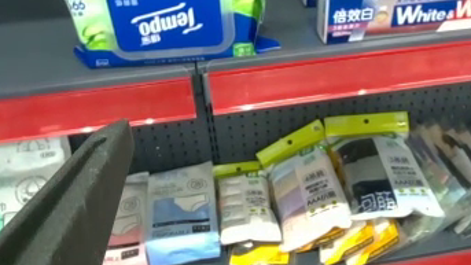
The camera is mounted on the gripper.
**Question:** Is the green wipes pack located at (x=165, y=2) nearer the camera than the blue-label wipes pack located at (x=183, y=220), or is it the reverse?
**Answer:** the green wipes pack

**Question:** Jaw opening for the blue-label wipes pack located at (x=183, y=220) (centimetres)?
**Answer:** about 11.1 centimetres

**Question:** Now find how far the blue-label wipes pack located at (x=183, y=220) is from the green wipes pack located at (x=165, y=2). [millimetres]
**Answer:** about 449 millimetres

